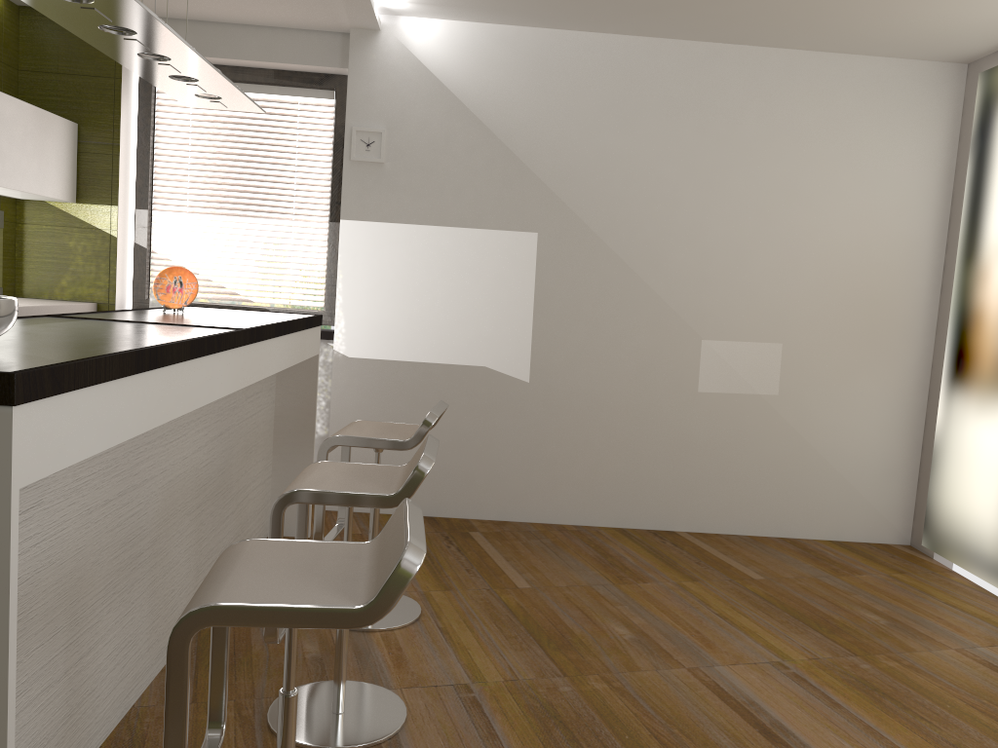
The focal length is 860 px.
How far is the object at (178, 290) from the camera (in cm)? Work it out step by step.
Edges: (152, 287), (198, 287)
Actual size ≈ 19.1 cm
Size in the image = 198 - 152 = 46 px
Depth = focal length × actual size / size in the image = 860 × 19.1 / 46 = 357.1 cm
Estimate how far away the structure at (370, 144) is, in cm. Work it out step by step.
Edges: (350, 144), (385, 144)
Actual size ≈ 19.1 cm
Size in the image = 385 - 350 = 35 px
Depth = focal length × actual size / size in the image = 860 × 19.1 / 35 = 469.3 cm
